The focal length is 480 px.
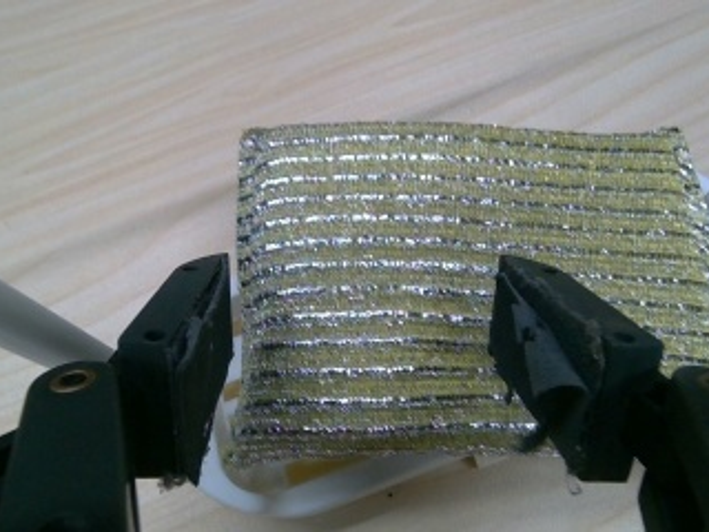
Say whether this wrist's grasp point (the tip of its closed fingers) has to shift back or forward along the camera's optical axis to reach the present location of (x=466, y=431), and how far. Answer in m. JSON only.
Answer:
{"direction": "back", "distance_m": 0.017}

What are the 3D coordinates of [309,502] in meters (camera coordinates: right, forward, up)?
(-0.012, 0.121, -0.060)

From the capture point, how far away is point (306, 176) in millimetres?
112

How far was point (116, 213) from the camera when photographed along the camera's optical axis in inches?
7.30

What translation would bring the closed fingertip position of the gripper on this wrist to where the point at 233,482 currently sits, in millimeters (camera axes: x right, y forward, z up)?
(-32, 3, -47)

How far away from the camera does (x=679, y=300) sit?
10.4 centimetres

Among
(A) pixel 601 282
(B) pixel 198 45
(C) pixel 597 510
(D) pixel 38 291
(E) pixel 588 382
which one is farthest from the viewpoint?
(B) pixel 198 45

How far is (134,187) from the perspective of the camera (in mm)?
191

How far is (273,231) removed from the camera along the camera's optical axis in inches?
4.13

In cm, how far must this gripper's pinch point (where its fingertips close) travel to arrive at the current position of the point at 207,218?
9.4

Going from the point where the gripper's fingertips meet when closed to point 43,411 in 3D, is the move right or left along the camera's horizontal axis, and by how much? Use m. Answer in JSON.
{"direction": "left", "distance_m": 0.039}

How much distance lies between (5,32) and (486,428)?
0.301m

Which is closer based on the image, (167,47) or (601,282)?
(601,282)

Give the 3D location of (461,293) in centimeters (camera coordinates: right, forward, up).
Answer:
(2.2, 10.2, -0.6)

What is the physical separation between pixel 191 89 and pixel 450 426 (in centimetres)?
18.7

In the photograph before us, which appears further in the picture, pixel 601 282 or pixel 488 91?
pixel 488 91

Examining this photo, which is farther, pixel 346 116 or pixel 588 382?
pixel 346 116

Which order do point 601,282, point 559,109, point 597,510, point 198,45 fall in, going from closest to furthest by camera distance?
point 601,282 → point 597,510 → point 559,109 → point 198,45

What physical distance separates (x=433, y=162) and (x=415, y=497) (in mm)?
91

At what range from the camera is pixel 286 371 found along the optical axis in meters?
0.095

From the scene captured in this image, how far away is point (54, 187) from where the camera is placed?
19.4 cm

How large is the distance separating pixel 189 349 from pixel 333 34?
19.4 centimetres

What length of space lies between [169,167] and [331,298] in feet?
0.419

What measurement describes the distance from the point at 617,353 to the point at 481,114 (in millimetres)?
148

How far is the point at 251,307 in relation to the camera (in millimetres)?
100

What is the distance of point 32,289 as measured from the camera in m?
0.173

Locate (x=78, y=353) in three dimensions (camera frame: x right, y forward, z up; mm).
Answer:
(-40, 67, -13)
